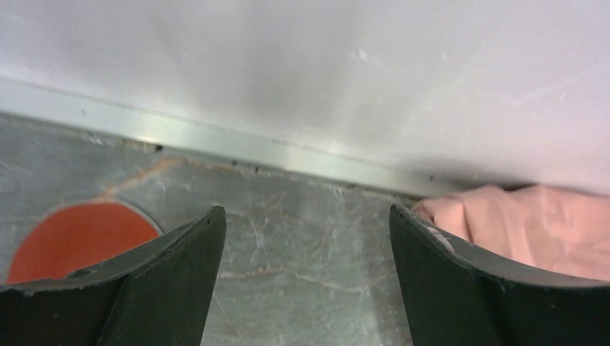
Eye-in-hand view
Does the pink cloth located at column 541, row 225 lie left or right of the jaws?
Right.
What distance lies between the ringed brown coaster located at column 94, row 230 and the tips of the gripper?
12.4 cm.
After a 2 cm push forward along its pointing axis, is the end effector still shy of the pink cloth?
Yes.
